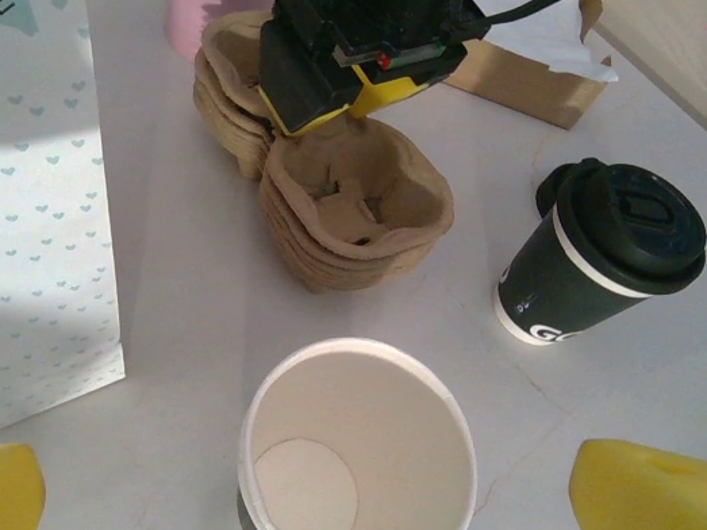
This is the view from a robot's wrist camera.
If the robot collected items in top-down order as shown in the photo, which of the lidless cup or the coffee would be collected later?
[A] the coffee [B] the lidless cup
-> [B] the lidless cup
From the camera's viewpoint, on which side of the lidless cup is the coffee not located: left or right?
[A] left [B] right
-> [A] left
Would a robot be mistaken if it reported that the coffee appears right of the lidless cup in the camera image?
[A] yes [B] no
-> [B] no
